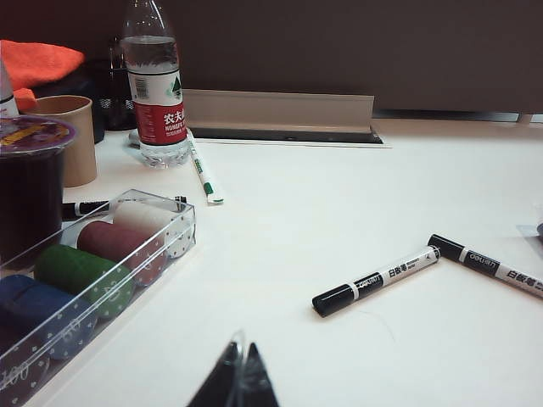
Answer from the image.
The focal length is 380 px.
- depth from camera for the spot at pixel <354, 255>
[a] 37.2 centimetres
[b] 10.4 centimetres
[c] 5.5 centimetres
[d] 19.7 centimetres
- [a] 37.2 centimetres
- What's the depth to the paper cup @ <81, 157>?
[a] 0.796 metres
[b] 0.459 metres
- [b] 0.459 metres
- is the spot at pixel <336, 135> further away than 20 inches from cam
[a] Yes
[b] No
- [a] Yes
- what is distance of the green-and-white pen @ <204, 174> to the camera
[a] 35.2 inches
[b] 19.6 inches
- [b] 19.6 inches
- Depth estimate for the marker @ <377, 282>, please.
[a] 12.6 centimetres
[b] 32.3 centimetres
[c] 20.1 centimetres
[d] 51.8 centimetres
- [b] 32.3 centimetres
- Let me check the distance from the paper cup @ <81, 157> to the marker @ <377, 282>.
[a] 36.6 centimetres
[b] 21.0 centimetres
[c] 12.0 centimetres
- [a] 36.6 centimetres
